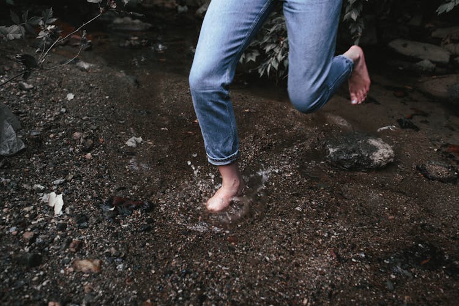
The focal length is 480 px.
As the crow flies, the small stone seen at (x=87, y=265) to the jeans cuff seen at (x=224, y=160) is 0.62 metres.
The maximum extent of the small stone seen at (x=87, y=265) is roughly 0.10 metres.
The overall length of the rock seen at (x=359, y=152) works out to 0.31 metres.
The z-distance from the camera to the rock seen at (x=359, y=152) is 2.28 metres.
